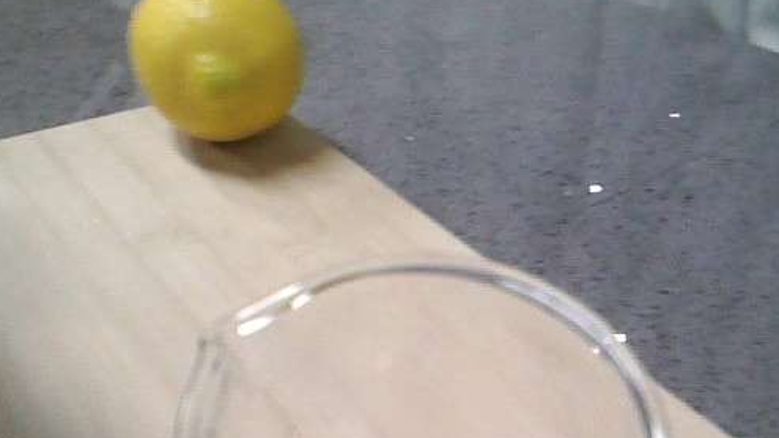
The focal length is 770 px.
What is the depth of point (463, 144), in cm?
36.9
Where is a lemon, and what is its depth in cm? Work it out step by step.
Pixel: (213, 37)
Opposite edges: (144, 89), (290, 15)
Size in pixels = √((290 - 144)² + (89 - 15)²) = 164 px
Actual size ≈ 6.1 cm
Distance = focal length · actual size / size in pixels = 770 · 6.1 / 164 = 28.6 cm
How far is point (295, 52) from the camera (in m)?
0.30
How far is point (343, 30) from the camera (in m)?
0.48
